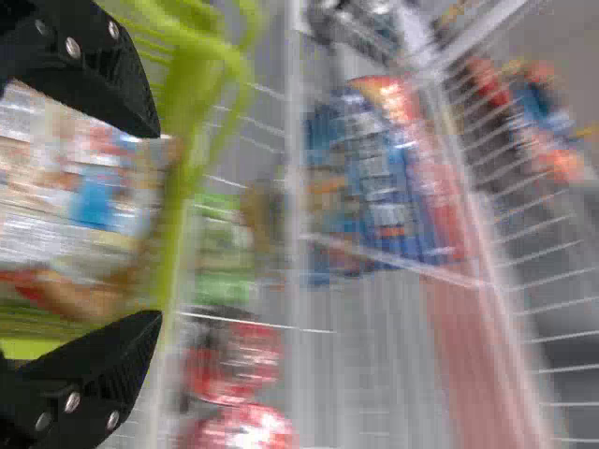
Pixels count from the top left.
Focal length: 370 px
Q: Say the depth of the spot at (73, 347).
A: Maybe 11.5 centimeters.
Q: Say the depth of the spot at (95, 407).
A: Maybe 10.6 centimeters.
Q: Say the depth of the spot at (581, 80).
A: Maybe 168.6 centimeters.
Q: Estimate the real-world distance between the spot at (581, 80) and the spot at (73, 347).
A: Close to 218.7 centimeters.
